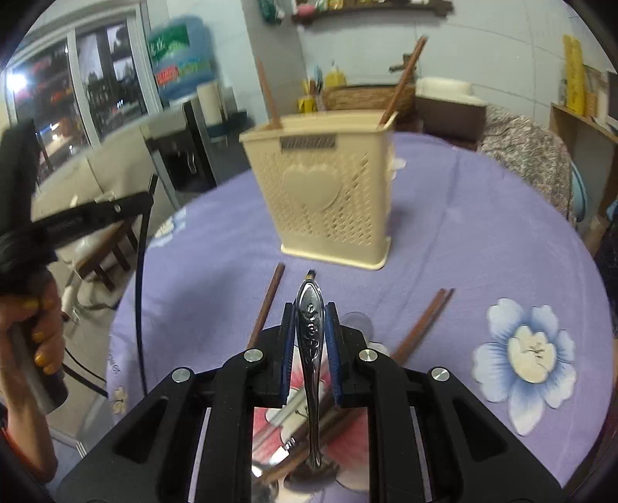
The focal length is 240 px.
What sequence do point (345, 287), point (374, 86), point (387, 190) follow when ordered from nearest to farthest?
point (387, 190) → point (345, 287) → point (374, 86)

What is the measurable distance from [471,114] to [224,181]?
0.96 m

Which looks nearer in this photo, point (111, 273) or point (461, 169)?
point (461, 169)

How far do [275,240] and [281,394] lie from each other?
0.883 feet

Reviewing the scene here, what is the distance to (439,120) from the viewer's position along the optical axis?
54.1 cm

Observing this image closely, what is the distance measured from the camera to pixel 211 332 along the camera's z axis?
22.9 centimetres

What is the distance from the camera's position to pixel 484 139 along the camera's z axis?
538mm

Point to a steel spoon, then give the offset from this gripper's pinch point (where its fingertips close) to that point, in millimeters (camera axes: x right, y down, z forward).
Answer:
[309,332], offset (-1, 6, -12)

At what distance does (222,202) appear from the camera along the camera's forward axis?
17.52 inches

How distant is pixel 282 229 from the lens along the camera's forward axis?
0.916 feet

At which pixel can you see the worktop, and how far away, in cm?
[463, 231], 26.7 cm

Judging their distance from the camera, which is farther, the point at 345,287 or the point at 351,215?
the point at 345,287

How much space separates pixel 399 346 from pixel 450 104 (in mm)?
644

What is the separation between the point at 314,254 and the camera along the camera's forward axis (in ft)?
0.93

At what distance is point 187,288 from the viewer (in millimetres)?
284

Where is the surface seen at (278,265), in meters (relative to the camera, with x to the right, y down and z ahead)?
(-0.036, 0.018, 0.281)

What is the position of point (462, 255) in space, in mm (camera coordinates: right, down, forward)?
(183, 7, 241)

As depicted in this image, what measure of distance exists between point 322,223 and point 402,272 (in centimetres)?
10.1

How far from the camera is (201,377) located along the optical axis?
0.07 m
